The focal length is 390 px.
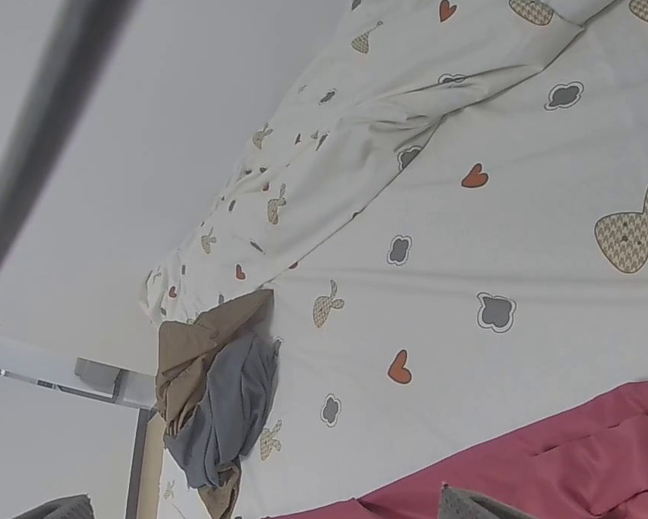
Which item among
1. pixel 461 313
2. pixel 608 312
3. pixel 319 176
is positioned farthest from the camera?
pixel 319 176

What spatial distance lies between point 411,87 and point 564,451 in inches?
18.69

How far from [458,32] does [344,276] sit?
0.395 meters

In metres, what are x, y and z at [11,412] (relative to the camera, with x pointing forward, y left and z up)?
(2.242, 2.353, -1.116)

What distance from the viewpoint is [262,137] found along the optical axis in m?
1.082

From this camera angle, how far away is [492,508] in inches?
2.75

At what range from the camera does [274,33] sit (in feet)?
3.048

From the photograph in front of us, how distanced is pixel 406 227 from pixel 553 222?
0.220m

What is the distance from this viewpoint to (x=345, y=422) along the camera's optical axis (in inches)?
20.06

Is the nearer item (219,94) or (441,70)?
(441,70)

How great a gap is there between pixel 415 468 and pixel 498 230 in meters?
0.272

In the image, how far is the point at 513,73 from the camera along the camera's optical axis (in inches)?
17.46

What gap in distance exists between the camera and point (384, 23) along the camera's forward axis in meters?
0.709

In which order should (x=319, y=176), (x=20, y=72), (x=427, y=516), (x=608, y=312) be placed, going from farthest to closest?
(x=20, y=72), (x=319, y=176), (x=427, y=516), (x=608, y=312)

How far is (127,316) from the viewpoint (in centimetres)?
177.8

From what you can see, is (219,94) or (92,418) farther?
(92,418)

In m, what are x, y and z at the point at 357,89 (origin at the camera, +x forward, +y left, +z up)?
(0.724, -0.068, 0.321)

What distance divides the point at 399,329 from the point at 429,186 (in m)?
0.199

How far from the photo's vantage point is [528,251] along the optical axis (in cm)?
37.8

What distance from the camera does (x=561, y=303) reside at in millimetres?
330

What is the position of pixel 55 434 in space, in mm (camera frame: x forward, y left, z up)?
(2353, 2029, -1307)

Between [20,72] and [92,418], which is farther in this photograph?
[92,418]

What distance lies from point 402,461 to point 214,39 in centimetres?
101.1
